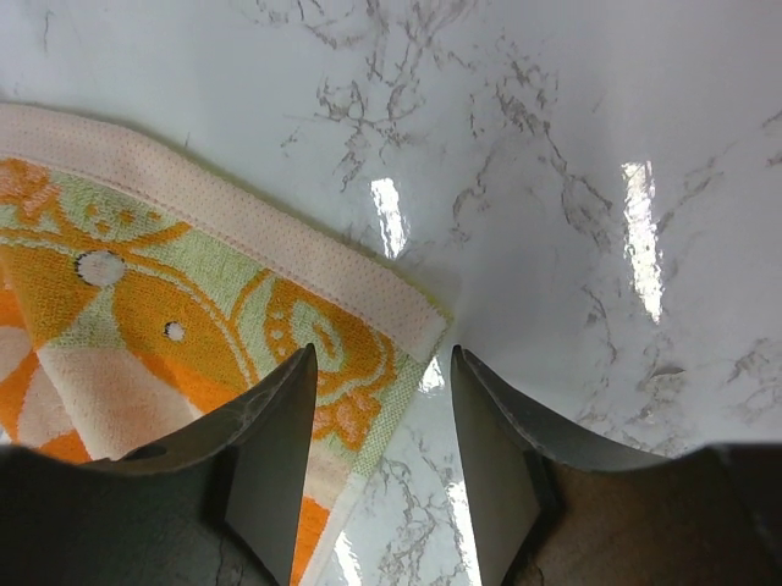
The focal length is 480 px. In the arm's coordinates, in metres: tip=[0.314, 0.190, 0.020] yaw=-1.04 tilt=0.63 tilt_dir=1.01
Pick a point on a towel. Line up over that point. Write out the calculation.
Towel: at (159, 287)
Where the gripper would land: (391, 349)
Error right in the image: about -0.088 m
Error up in the image: about 0.014 m
Image right, in the arm's axes = (cos(yaw), sin(yaw)) = (cos(-1.04), sin(-1.04)) = (0.506, -0.862)
Image up, in the arm's axes = (-sin(yaw), cos(yaw)) = (0.862, 0.506)
Move = error right * image right + error up * image up = -0.088 * (0.506, -0.862) + 0.014 * (0.862, 0.506) = (-0.032, 0.083) m
New position = tip + move = (0.314, 0.190) + (-0.032, 0.083) = (0.282, 0.273) m
Distance to move = sqrt((-0.032)^2 + 0.083^2) = 0.089 m
Already lined up (within 0.02 m)? 0.089 >= 0.02, so no
